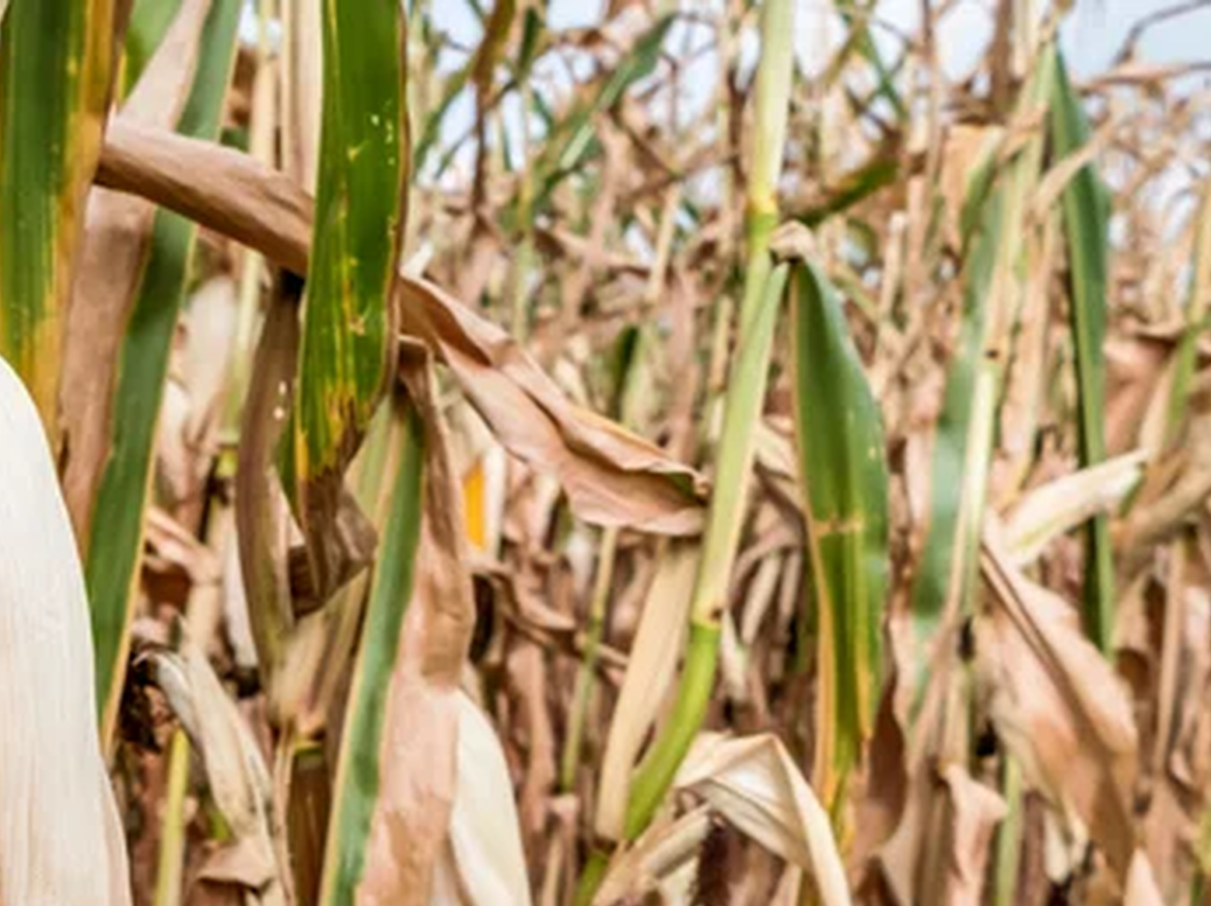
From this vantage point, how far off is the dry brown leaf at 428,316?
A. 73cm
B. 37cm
A
